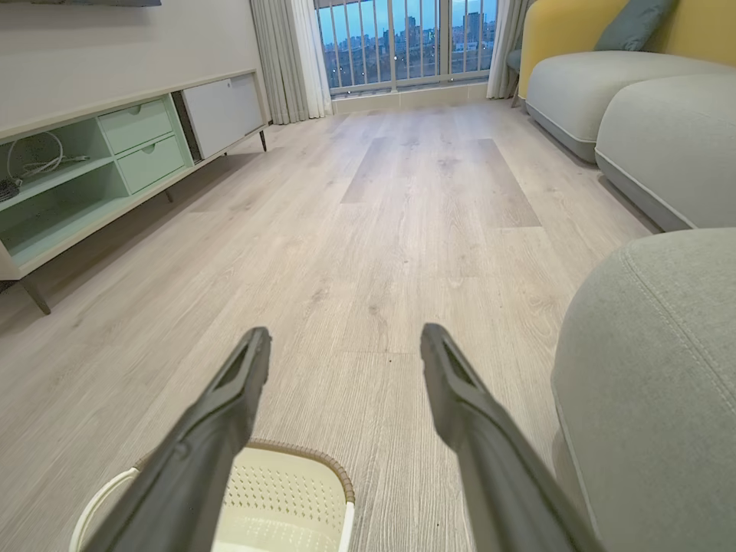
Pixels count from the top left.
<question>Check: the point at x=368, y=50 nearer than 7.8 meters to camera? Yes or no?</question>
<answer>yes</answer>
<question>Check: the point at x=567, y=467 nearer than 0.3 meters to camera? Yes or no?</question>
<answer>no</answer>
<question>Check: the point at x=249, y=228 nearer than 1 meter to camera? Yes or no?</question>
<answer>no</answer>
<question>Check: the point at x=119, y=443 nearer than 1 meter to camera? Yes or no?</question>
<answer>yes</answer>
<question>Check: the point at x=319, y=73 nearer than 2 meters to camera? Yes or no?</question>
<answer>no</answer>
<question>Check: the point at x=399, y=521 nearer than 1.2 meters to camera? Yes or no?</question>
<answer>yes</answer>
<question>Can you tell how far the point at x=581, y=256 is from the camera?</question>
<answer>about 1.106 meters</answer>
